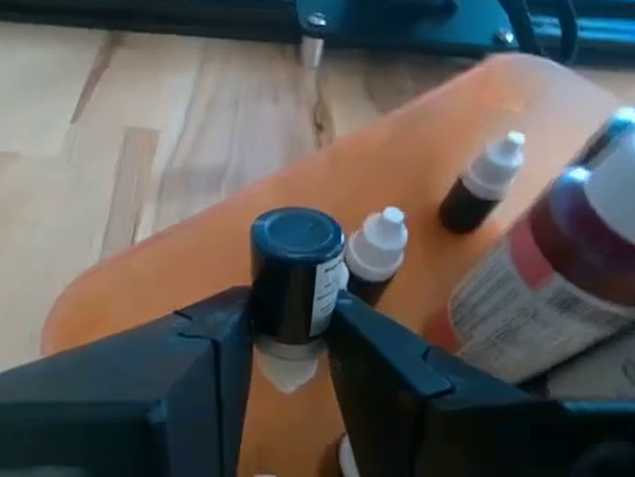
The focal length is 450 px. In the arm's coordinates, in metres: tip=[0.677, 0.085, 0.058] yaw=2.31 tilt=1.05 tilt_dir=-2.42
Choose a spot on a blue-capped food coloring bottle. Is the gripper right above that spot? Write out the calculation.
Blue-capped food coloring bottle: pixel (293, 277)
Going straight down, the gripper lands at: (295, 304)
Gap right in the picture ≈ -0.003 m
Gap up in the picture ≈ -0.008 m (measured parallel to the ground, though from here the point appears above the landing spot)
Picture right, in the arm's axes = (cos(yaw), sin(yaw)) = (cos(2.31), sin(2.31)) = (-0.674, 0.739)
Picture up, in the arm's axes = (-sin(yaw), cos(yaw)) = (-0.739, -0.674)
Move = gap right × picture right + gap up × picture up = -0.003 × (-0.674, 0.739) + (-0.008) × (-0.739, -0.674) = (0.008, 0.003) m
New position = tip + move = (0.677, 0.085) + (0.008, 0.003) = (0.685, 0.088) m
Distance to move = √(0.008² + 0.003²) = 0.009 m
Lined up (within 0.02 m)? 0.009 < 0.02, so yes
